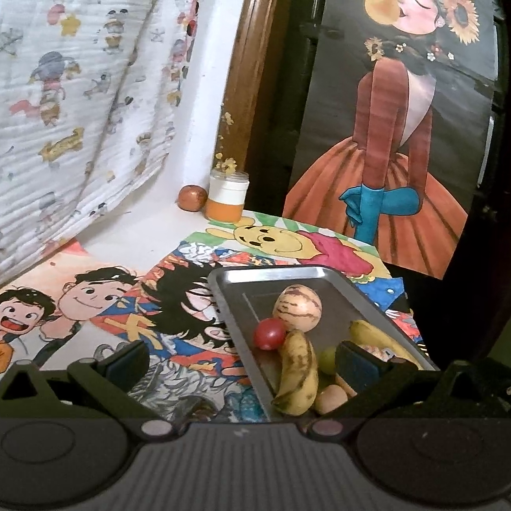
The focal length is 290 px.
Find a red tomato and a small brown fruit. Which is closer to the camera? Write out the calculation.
Red tomato: at (270, 333), depth ~ 26.8 cm
Small brown fruit: at (192, 198), depth ~ 62.0 cm
Comparison: 26.8 < 62.0
Closer to the camera: red tomato
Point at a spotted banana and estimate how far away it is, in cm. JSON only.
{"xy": [300, 372], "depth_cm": 21.6}
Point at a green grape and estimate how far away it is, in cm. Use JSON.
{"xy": [327, 359], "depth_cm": 25.3}
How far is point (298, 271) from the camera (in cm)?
42.1
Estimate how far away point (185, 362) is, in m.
0.240
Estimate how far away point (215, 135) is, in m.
0.631
